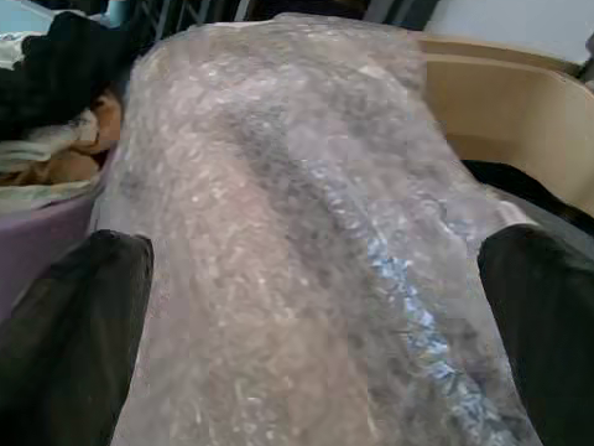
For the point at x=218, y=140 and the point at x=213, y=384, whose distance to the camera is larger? point at x=218, y=140
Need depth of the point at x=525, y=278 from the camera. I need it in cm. 8.6
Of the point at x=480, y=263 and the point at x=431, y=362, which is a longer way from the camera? point at x=431, y=362
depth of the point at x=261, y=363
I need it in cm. 13.0
